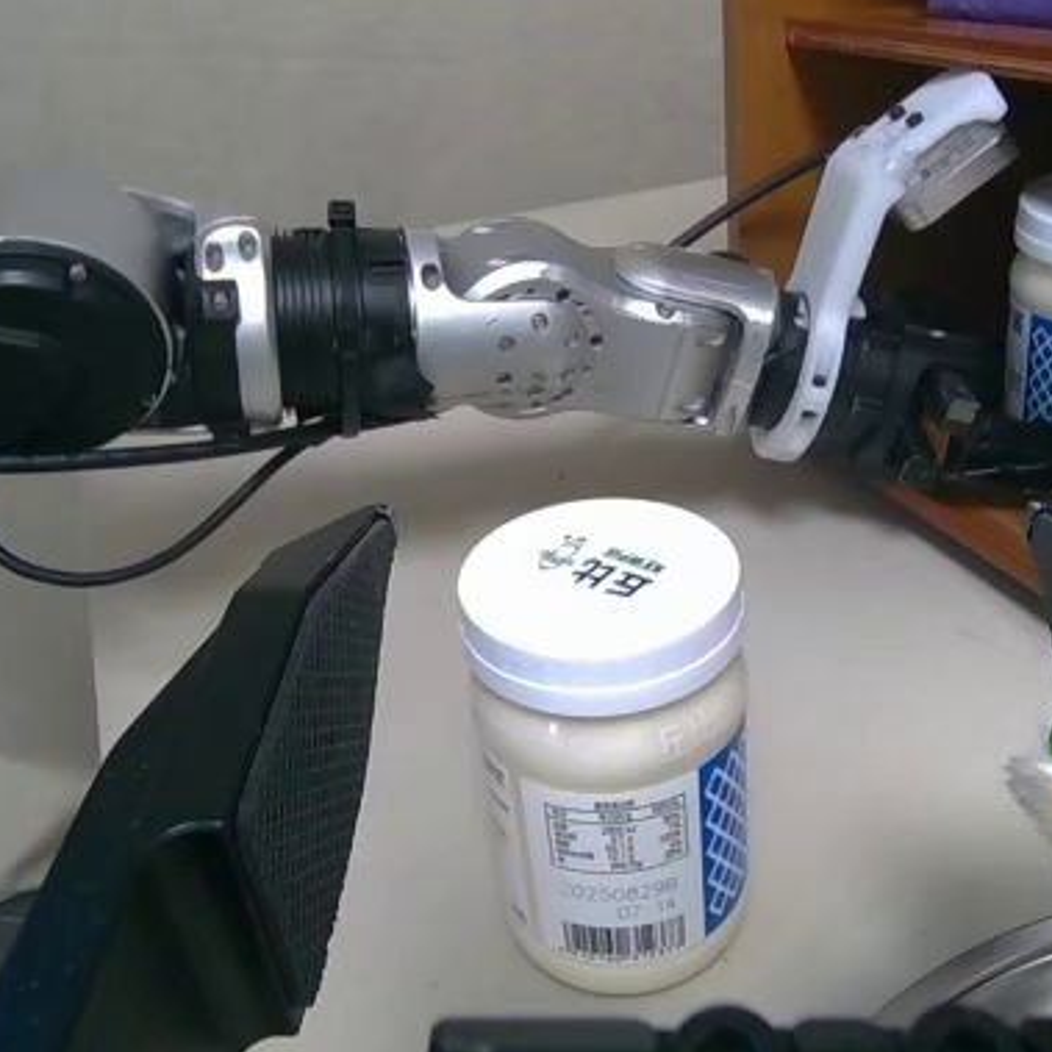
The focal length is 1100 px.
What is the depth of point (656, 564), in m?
0.21
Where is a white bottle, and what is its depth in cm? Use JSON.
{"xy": [603, 603], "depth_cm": 20.0}
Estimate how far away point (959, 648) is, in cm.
30.8
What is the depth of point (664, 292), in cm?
32.8
